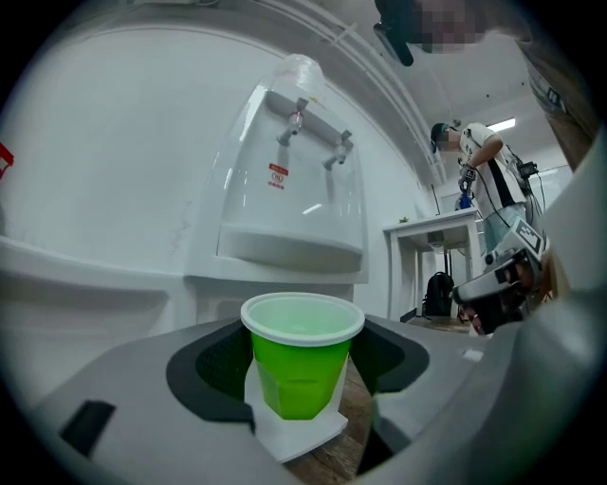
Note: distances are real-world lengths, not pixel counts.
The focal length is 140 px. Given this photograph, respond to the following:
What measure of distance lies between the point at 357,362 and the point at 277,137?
33.1 centimetres

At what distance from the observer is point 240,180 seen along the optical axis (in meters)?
0.17

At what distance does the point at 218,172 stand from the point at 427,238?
1158 mm

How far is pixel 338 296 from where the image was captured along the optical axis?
0.857 feet

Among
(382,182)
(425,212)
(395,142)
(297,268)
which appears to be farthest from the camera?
(425,212)

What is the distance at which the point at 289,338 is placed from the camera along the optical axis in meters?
0.07

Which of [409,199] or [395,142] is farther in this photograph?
[395,142]

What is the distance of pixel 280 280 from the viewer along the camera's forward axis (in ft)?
0.52

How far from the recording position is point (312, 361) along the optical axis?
0.223 ft

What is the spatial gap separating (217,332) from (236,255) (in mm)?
80

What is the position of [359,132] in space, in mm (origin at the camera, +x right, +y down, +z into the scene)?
(535, -1029, 1095)

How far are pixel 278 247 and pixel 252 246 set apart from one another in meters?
0.03

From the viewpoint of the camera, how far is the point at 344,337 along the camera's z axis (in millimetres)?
70

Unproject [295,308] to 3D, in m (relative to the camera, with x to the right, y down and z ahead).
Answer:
(-0.006, 0.054, 0.110)

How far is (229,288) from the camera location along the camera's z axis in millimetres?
161

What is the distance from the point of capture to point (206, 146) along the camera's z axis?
38.0cm

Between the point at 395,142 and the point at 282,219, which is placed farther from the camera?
the point at 395,142

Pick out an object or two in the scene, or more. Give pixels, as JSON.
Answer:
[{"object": "white water dispenser", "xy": [294, 189]}, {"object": "cup", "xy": [303, 327]}]
